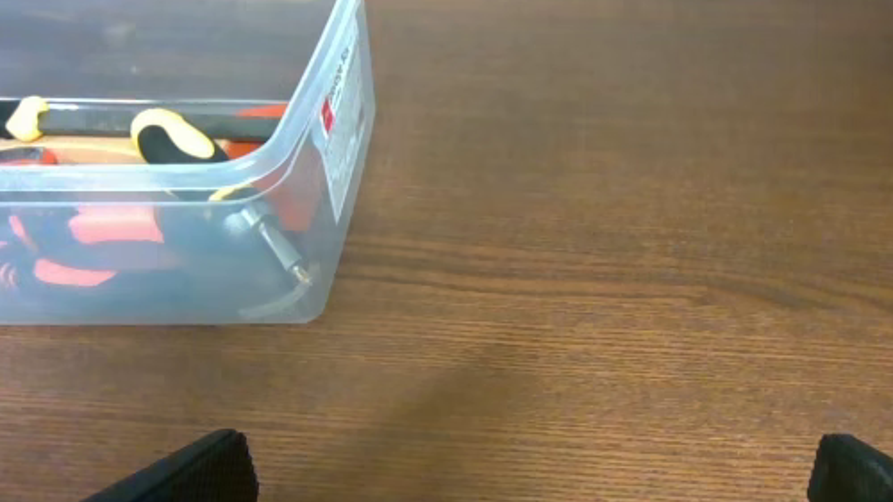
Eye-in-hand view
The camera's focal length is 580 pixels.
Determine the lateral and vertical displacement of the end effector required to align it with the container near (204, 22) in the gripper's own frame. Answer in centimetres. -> 17.8cm to the left, 5.4cm up
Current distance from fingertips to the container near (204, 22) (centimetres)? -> 32.1cm
